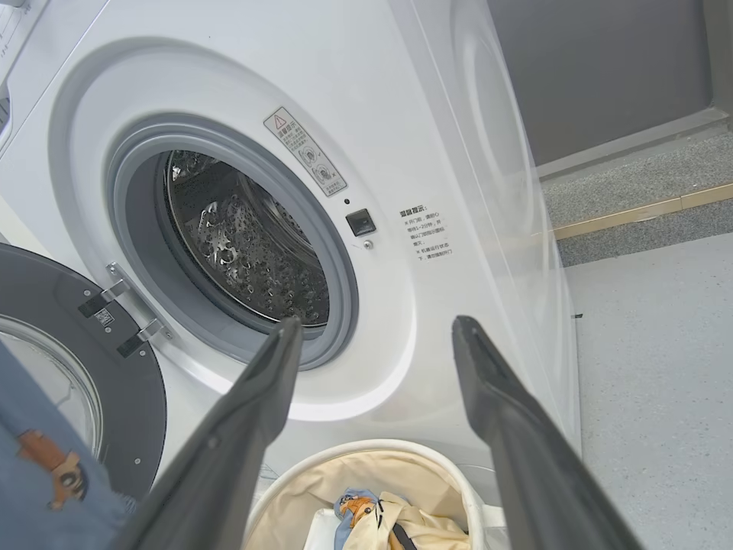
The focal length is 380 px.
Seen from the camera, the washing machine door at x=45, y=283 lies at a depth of 470 mm.
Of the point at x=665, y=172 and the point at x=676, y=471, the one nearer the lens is the point at x=676, y=471.
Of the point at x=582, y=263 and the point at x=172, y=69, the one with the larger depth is the point at x=582, y=263.
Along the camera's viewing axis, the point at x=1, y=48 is 366 mm out.
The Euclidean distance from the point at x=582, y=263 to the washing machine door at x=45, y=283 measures 1043 mm.
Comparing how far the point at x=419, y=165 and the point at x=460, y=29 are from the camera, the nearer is the point at x=419, y=165.
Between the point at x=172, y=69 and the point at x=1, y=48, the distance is 211 mm.
